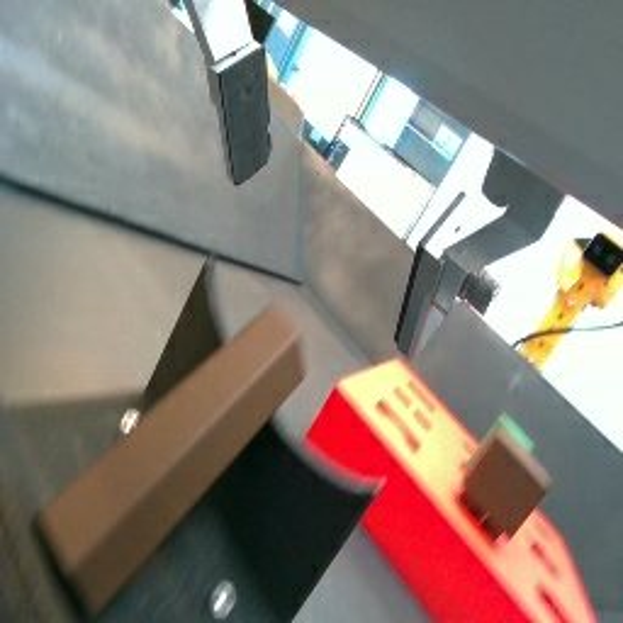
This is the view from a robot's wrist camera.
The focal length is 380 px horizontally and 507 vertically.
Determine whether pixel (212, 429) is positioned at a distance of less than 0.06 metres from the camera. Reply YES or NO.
NO
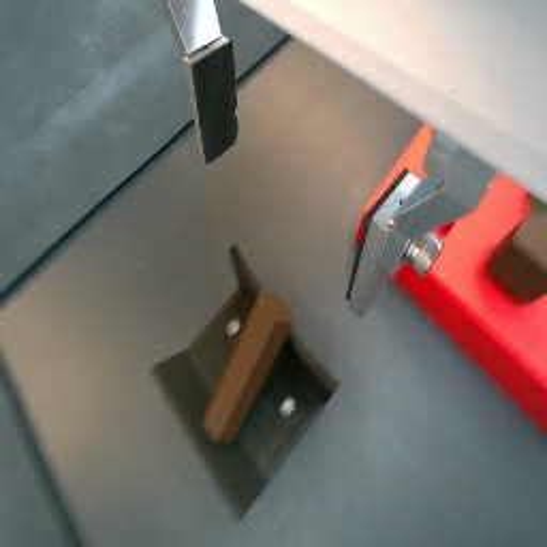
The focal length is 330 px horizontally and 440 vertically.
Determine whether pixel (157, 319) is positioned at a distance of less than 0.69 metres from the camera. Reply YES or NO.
YES
